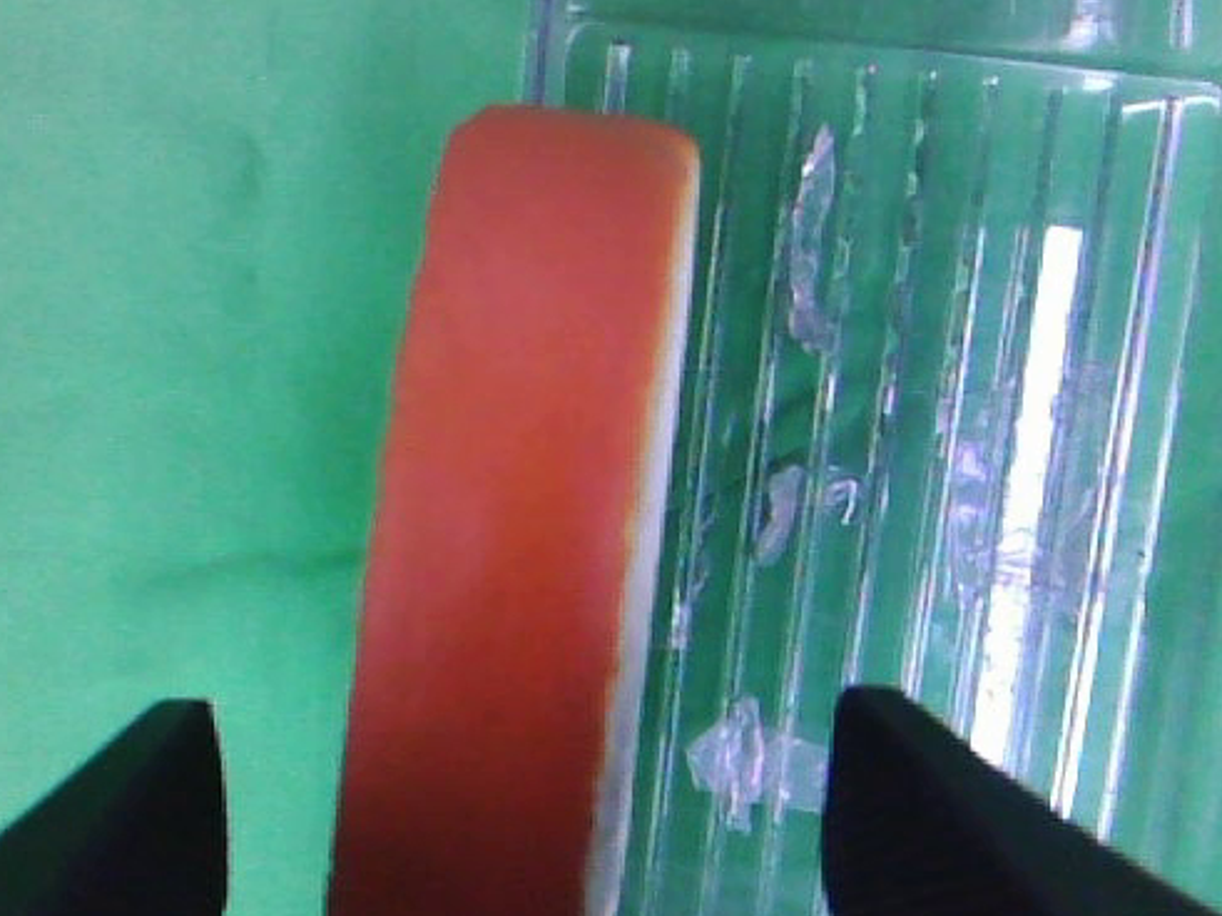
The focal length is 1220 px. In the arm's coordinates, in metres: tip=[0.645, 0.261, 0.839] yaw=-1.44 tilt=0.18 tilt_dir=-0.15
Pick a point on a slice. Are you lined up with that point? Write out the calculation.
Slice: pixel (484, 810)
Where the gripper would land: (519, 781)
Error right in the image ≈ -0.006 m
Error up in the image ≈ 0.012 m, after correcting for the viewing angle (in raw pixels, the point is below the landing spot)
Image right, in the arm's axes = (cos(yaw), sin(yaw)) = (cos(-1.44), sin(-1.44)) = (0.130, -0.991)
Image up, in the arm's axes = (-sin(yaw), cos(yaw)) = (0.991, 0.130)
Move = error right * image right + error up * image up = -0.006 * (0.130, -0.991) + 0.012 * (0.991, 0.130) = (0.011, 0.008) m
Goal = tip + move = (0.645, 0.261) + (0.011, 0.008) = (0.656, 0.269) m
Distance to move = sqrt(0.011^2 + 0.008^2) = 0.014 m
Lined up (within 0.02 m)? 0.014 < 0.02, so yes
